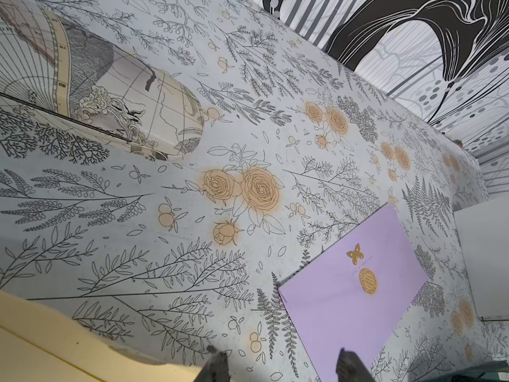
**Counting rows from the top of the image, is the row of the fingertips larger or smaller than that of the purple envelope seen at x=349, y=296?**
Larger

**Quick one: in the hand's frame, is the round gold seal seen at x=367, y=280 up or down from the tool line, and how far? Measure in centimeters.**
10.4 centimeters down

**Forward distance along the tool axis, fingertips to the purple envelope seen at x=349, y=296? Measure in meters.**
~0.142 meters

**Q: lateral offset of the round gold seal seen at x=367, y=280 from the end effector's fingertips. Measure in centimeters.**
9.7 centimeters to the right

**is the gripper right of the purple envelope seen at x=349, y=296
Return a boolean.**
False

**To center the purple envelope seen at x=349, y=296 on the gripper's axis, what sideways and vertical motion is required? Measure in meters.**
0.071 meters to the right and 0.103 meters down

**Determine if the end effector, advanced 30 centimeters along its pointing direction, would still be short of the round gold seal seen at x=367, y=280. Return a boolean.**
False

